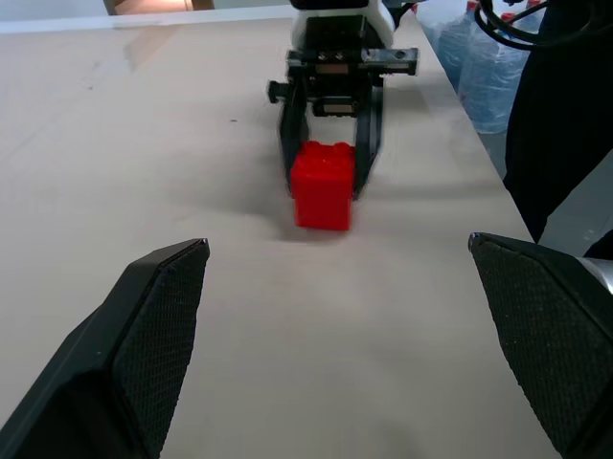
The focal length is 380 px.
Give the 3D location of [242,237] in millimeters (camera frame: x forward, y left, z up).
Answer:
(215, 36, -5)

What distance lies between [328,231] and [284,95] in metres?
0.093

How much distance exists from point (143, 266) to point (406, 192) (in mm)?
189

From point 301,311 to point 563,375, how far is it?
120 millimetres

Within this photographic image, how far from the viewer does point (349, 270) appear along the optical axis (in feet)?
0.632

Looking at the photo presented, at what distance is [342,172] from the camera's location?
19.4 cm

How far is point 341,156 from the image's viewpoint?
204mm

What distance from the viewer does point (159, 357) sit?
0.069 meters

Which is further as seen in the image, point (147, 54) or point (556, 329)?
point (147, 54)

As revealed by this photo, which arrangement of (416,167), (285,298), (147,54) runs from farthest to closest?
(147,54), (416,167), (285,298)

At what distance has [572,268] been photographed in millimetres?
71

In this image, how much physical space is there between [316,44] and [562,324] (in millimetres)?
208

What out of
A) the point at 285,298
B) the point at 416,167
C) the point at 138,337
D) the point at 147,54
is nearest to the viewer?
the point at 138,337

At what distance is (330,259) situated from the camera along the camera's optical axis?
199 millimetres

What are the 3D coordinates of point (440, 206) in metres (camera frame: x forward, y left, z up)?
(0.227, -0.080, 0.014)

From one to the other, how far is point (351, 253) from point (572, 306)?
0.139 metres

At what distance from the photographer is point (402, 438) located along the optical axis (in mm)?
127

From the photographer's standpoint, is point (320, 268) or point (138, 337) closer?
point (138, 337)

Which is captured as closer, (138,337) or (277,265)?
(138,337)

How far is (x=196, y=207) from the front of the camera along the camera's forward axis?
0.778 ft

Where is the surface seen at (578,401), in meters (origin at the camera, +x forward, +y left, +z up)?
(0.062, -0.045, -0.029)

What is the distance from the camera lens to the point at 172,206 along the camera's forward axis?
0.239 meters

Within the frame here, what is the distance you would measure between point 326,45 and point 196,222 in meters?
0.130
